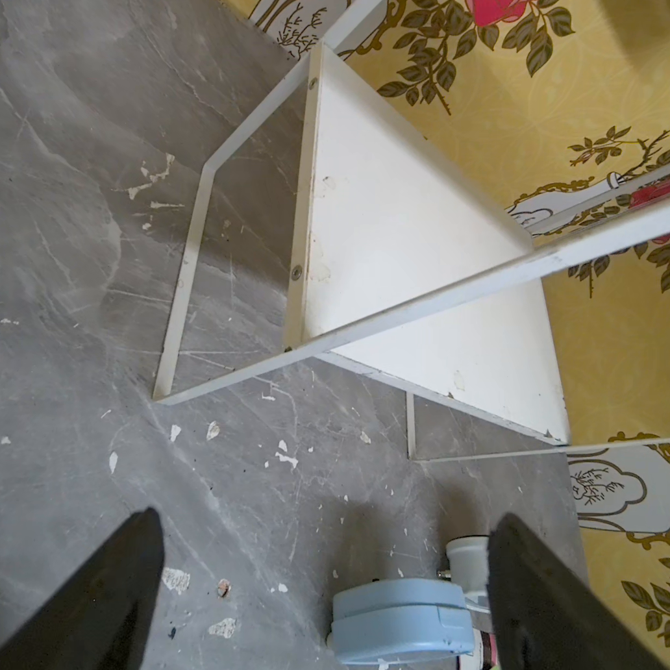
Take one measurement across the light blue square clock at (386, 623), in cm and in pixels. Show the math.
Physical size: about 10.2 cm
Endpoints: (330, 633), (468, 609)
Apparent size = sqrt((468 - 330)^2 + (633 - 609)^2) = 140 px
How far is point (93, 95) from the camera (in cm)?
34.6
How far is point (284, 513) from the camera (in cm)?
34.6
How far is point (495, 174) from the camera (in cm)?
75.8
